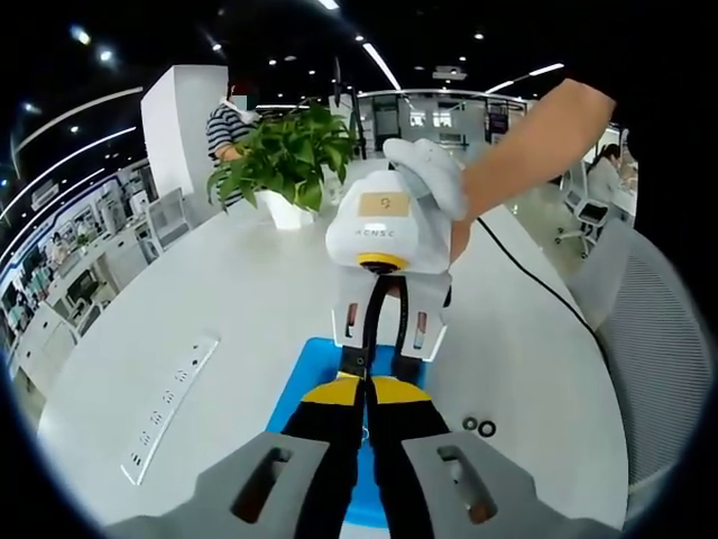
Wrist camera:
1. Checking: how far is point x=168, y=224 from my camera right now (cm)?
~173.5 cm.
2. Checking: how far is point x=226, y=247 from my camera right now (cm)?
~60.1 cm.
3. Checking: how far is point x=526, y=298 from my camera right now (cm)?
~31.2 cm.
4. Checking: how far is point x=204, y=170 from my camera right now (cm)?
~224.9 cm.
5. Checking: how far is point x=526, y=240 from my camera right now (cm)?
~45.4 cm.
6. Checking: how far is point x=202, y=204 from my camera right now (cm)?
~232.5 cm.
